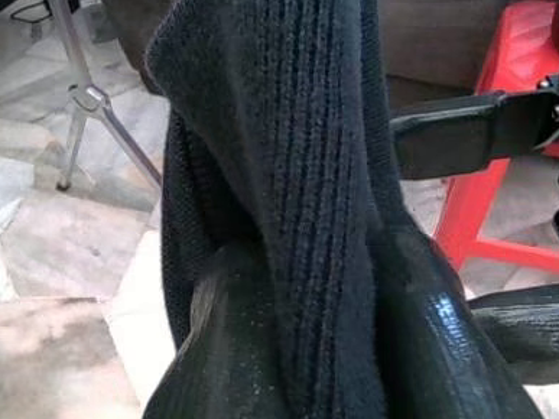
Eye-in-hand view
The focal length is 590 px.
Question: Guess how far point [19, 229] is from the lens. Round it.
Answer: The depth is 1.26 m.

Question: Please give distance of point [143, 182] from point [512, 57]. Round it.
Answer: approx 0.81 m

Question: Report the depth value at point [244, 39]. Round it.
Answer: Depth: 0.07 m.

